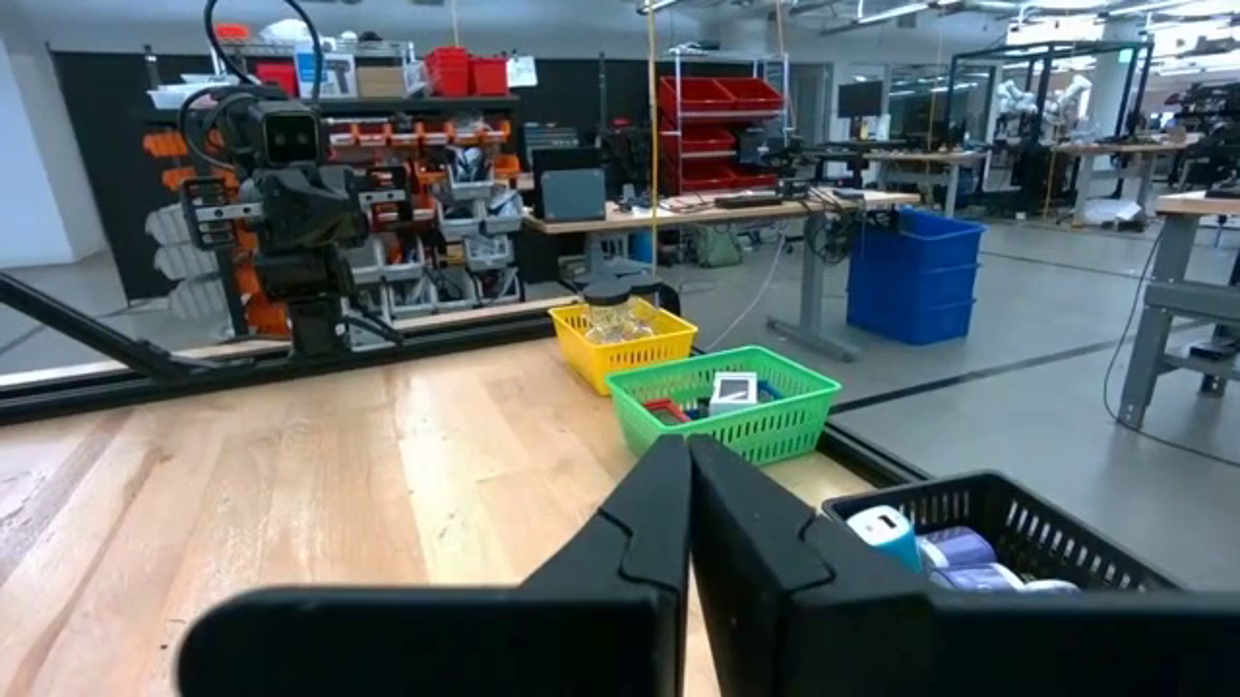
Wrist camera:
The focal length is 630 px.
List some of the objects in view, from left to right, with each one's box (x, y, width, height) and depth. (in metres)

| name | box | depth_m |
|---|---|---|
| cardboard box | [356, 66, 49, 33] | 2.518 |
| red plastic bin | [424, 46, 47, 51] | 2.413 |
| red plastic bin | [471, 58, 37, 37] | 2.455 |
| yellow plastic basket | [548, 304, 150, 93] | 0.609 |
| green plastic basket | [606, 347, 235, 118] | 0.461 |
| red shelving rack | [657, 54, 132, 140] | 4.197 |
| red plastic bin | [659, 77, 75, 45] | 4.207 |
| red plastic bin | [678, 161, 56, 33] | 4.084 |
| red plastic bin | [717, 77, 66, 33] | 4.384 |
| black plastic basket | [823, 472, 357, 119] | 0.325 |
| computer monitor | [837, 81, 47, 37] | 4.652 |
| blue plastic bin | [847, 300, 128, 45] | 3.034 |
| blue plastic bin | [849, 259, 129, 49] | 3.073 |
| blue plastic bin | [852, 209, 132, 62] | 2.790 |

